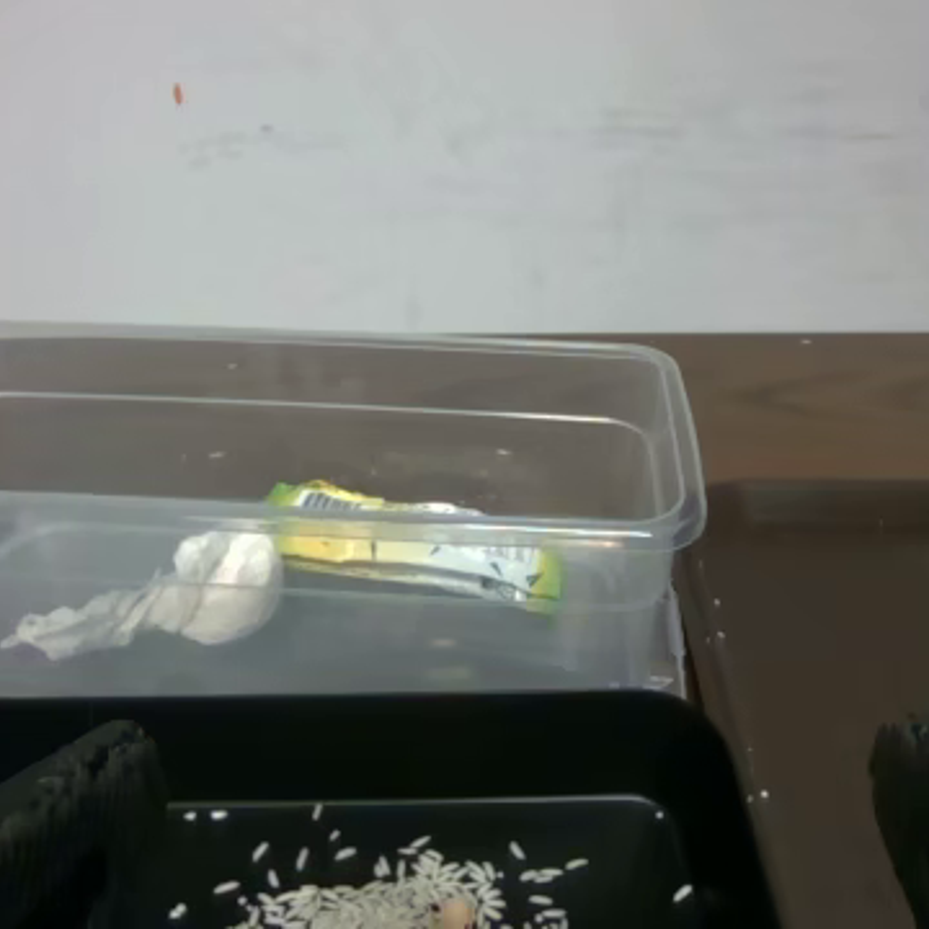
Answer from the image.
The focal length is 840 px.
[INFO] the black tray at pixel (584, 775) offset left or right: 0.024 m to the right
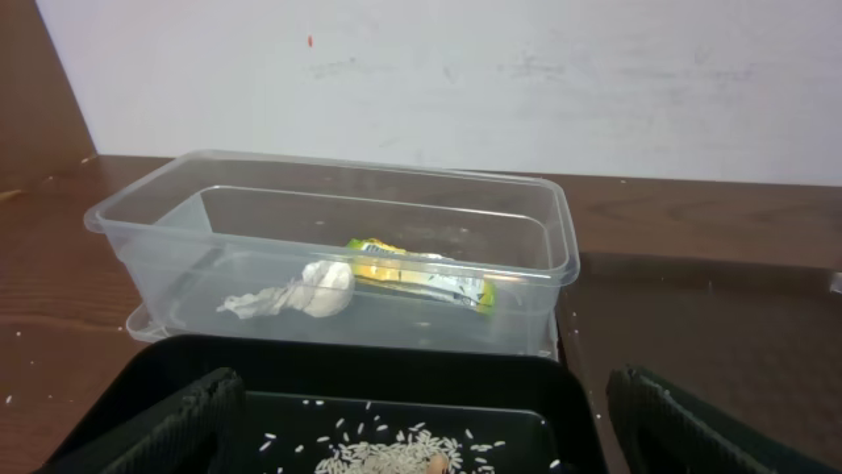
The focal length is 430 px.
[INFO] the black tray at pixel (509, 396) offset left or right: 0.055 m to the right
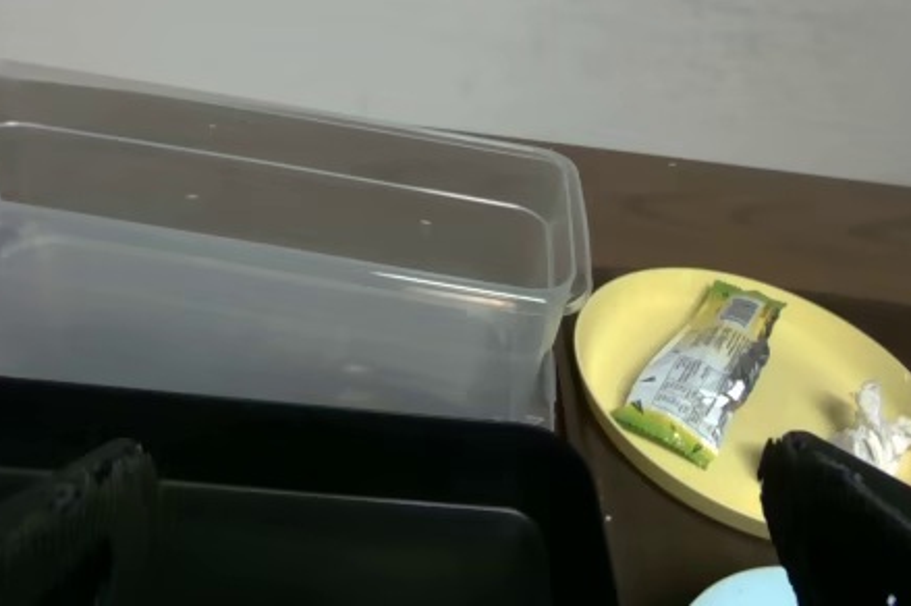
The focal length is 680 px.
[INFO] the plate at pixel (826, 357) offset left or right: 0.208 m to the right
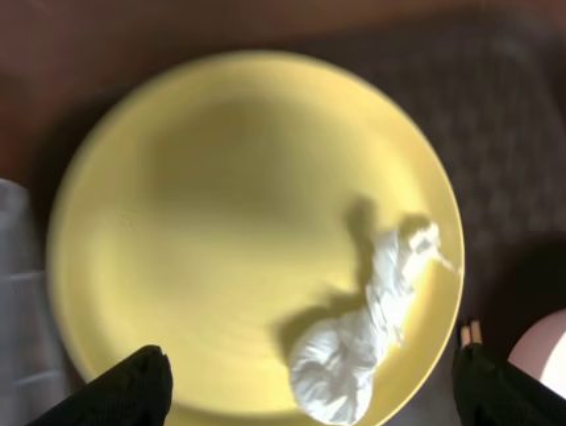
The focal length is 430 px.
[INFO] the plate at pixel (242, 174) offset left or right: 0.033 m to the left
